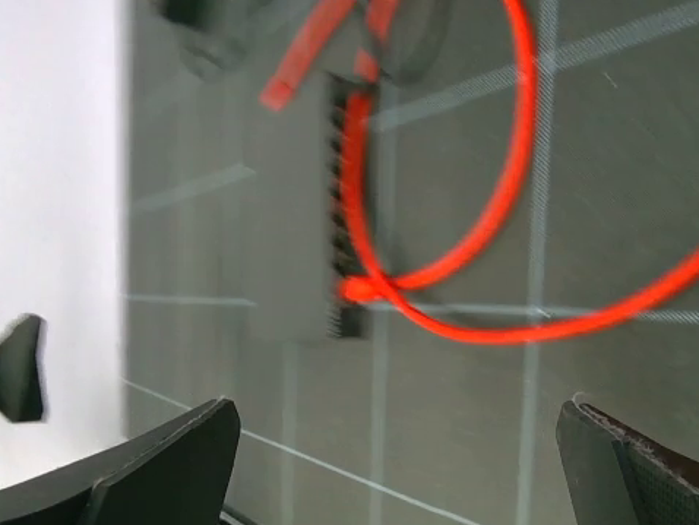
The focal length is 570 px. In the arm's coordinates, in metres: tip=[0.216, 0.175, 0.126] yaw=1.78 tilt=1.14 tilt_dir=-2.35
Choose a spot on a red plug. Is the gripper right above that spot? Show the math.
Red plug: at (360, 290)
Spot straight below the gripper: (624, 393)
Offset right in the image ≈ -0.150 m
Offset up in the image ≈ 0.048 m
Image right, in the arm's axes = (cos(yaw), sin(yaw)) = (cos(1.78), sin(1.78)) = (-0.208, 0.978)
Image up, in the arm's axes = (-sin(yaw), cos(yaw)) = (-0.978, -0.208)
Move = offset right · image right + offset up · image up = -0.150 · (-0.208, 0.978) + 0.048 · (-0.978, -0.208) = (-0.016, -0.157) m
Goal = tip + move = (0.216, 0.175) + (-0.016, -0.157) = (0.200, 0.018) m
Length of the move = √((-0.016)² + (-0.157)²) = 0.158 m
Lined up (within 0.02 m)? 0.158 ≥ 0.02, so no
